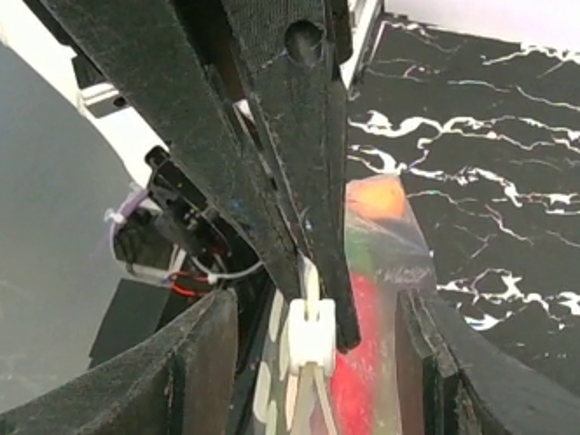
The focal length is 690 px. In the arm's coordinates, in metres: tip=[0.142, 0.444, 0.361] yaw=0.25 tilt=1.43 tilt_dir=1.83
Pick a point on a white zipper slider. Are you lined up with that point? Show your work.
White zipper slider: at (310, 332)
Spot straight below the gripper: (321, 336)
Error right in the picture: about -0.003 m
Error up in the picture: about 0.002 m
Picture right, in the arm's axes = (cos(yaw), sin(yaw)) = (cos(0.25), sin(0.25)) = (0.969, 0.247)
Picture up, in the arm's axes = (-sin(yaw), cos(yaw)) = (-0.247, 0.969)
Move = error right * picture right + error up * picture up = -0.003 * (0.969, 0.247) + 0.002 * (-0.247, 0.969) = (-0.003, 0.001) m
New position = tip + move = (0.142, 0.444) + (-0.003, 0.001) = (0.139, 0.445) m
Distance to move = sqrt((-0.003)^2 + 0.001^2) = 0.003 m
Lined up (within 0.02 m)? 0.003 < 0.02, so yes
